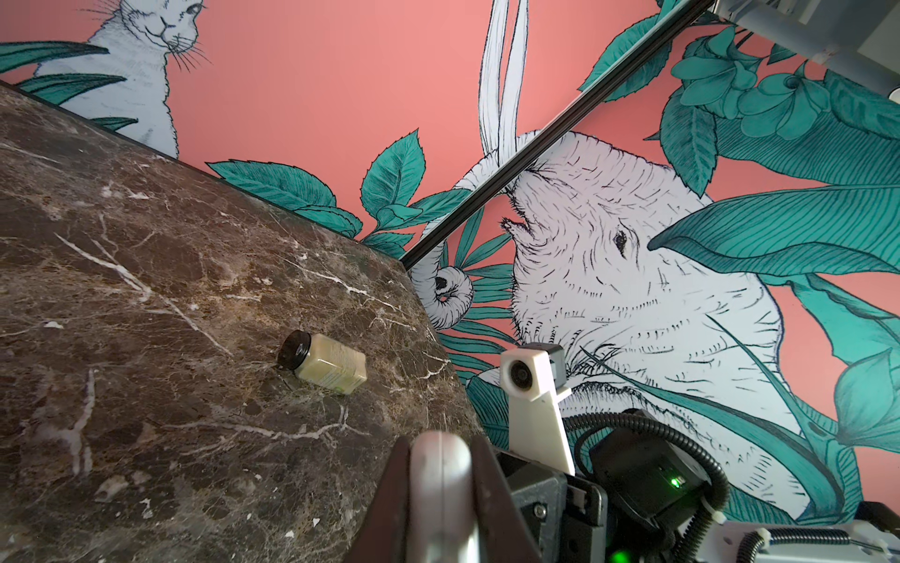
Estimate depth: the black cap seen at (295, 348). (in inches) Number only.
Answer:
14.3
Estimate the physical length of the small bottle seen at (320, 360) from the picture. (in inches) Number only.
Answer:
4.3
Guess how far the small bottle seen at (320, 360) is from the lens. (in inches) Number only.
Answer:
14.7
